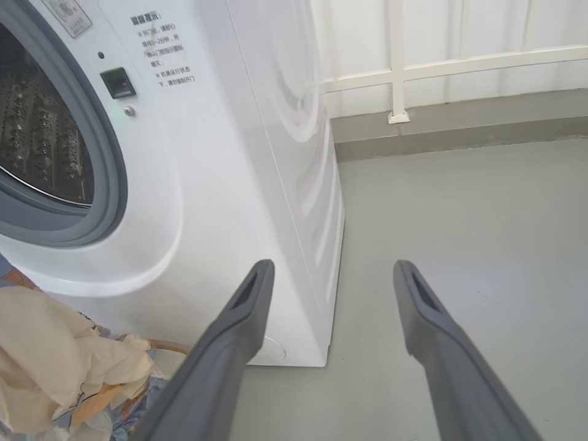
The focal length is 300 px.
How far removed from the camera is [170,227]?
13.46 inches

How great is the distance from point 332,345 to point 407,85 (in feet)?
2.89

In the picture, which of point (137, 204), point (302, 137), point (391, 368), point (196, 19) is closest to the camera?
point (196, 19)

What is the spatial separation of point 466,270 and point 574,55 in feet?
2.57

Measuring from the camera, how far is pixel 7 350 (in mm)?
267

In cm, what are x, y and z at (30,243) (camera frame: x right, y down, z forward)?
(-35.0, 3.1, 42.5)

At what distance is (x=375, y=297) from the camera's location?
1.840ft

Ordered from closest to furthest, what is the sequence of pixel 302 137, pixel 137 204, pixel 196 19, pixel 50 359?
pixel 196 19 < pixel 50 359 < pixel 137 204 < pixel 302 137

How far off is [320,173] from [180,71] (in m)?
0.31

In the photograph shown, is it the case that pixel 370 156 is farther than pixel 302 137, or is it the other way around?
pixel 370 156

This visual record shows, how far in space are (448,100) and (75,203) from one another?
107.5 cm

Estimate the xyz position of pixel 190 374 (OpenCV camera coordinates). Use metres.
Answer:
(-0.021, 0.031, 0.063)

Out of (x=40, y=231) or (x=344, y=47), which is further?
(x=344, y=47)

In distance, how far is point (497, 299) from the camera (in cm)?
49.0

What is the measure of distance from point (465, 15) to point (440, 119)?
288 mm

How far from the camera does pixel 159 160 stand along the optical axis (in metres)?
0.29

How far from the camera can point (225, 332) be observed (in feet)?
0.24

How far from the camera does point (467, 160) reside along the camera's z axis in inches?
32.28

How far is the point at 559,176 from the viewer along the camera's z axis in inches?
26.40

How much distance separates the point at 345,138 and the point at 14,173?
79.4cm

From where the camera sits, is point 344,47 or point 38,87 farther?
point 344,47

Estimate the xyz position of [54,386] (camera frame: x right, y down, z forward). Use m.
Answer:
(-0.209, 0.145, 0.276)

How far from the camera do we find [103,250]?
1.320ft
